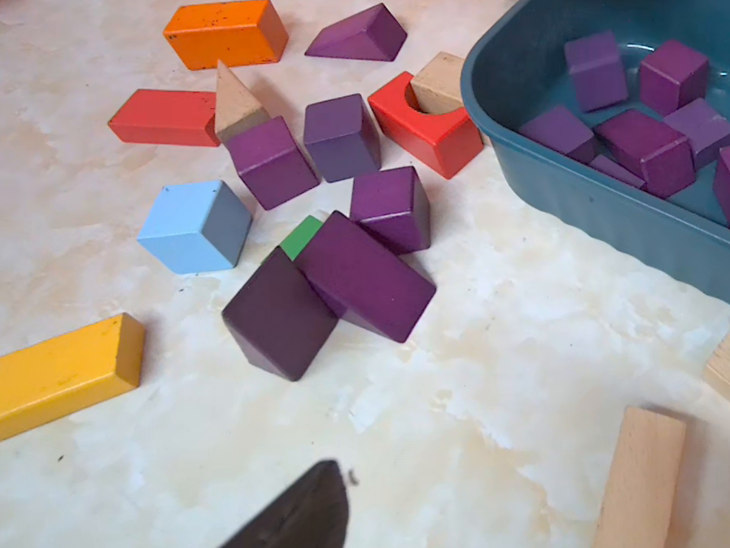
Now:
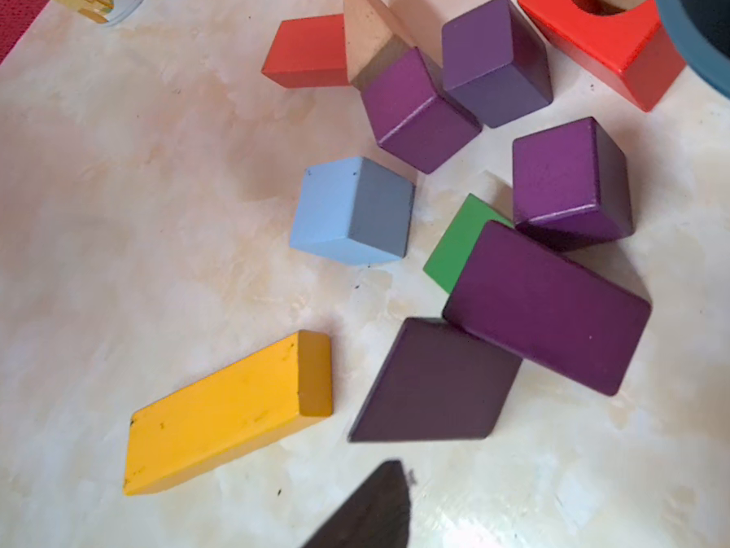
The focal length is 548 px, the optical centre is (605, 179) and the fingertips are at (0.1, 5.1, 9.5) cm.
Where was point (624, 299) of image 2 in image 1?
[420, 280]
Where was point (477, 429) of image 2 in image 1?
[293, 366]
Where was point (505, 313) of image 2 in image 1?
[338, 273]
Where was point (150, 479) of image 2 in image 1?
out of view
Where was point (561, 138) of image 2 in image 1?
[391, 175]
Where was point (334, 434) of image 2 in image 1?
[138, 401]
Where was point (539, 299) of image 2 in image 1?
[363, 268]
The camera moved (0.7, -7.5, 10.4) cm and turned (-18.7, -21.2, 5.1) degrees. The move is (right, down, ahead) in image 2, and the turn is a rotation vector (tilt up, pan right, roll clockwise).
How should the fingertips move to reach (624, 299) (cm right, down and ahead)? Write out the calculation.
Same point in image 1: (420, 280)
Lens distortion: small
Corrected for the turn = (420, 280) rotated by (18.7, 21.2, -5.1) degrees = (633, 103)
Shift in y = 103 - 299 = -196 px
Pixels from centre = 103 - 179 = -76 px
Depth = (focal length × move down - pixels from centre × move ahead) / shift = (548 × (-7.5) - (-76) × 10.4) / (-196) = (-4110 - (-790.4)) / (-196) = -3319.6 / (-196) = 16.9 cm
Right of the camera ≈ 0.6 cm
Down from the camera ≈ 3.5 cm
From the fingertips = (right, down, depth) - fingertips = (0.6, 3.5, 16.9) - (0.1, 5.1, 9.5) = (0.5, -1.6, 7.4) cm
Between the fingers? no
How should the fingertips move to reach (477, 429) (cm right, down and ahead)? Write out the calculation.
Same point in image 1: (293, 366)
Lens distortion: small
Corrected for the turn = (293, 366) rotated by (18.7, 21.2, -5.1) degrees = (541, 183)
Shift in y = 183 - 429 = -246 px
Pixels from centre = 183 - 179 = 4 px
Depth = (focal length × move down - pixels from centre × move ahead) / shift = (548 × (-7.5) - 4 × 10.4) / (-246) = (-4110 - 41.6) / (-246) = -4151.6 / (-246) = 16.9 cm
Right of the camera ≈ -4.0 cm
Down from the camera ≈ 7.2 cm
From the fingertips = (right, down, depth) - fingertips = (-4.0, 7.2, 16.9) - (0.1, 5.1, 9.5) = (-4.1, 2.1, 7.4) cm
Between the fingers? no
